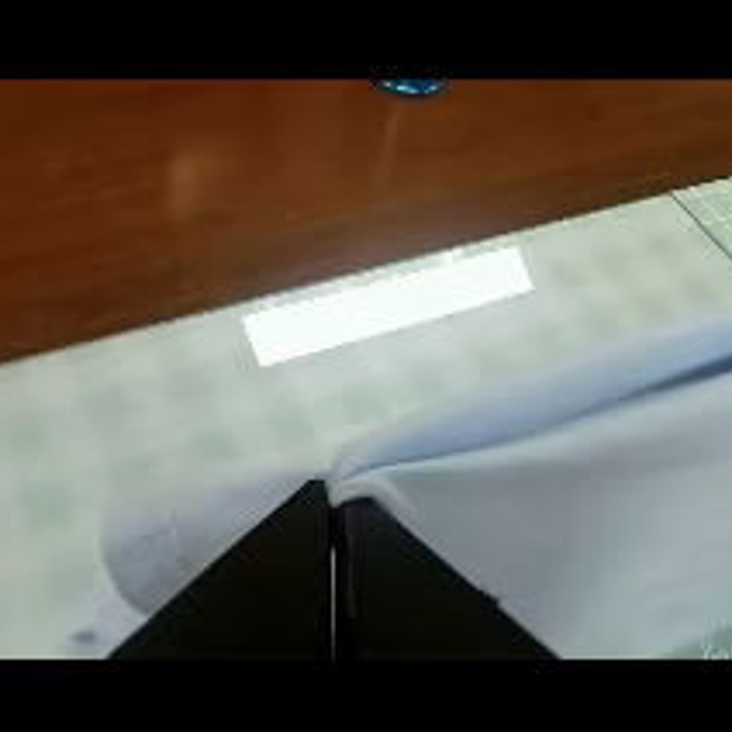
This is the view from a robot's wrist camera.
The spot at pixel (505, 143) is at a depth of 114.0 cm.
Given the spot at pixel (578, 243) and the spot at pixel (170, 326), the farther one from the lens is the spot at pixel (578, 243).
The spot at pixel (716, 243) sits 107.1 cm from the camera.
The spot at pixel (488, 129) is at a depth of 115.2 cm.
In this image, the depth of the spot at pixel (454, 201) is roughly 105.0 cm.
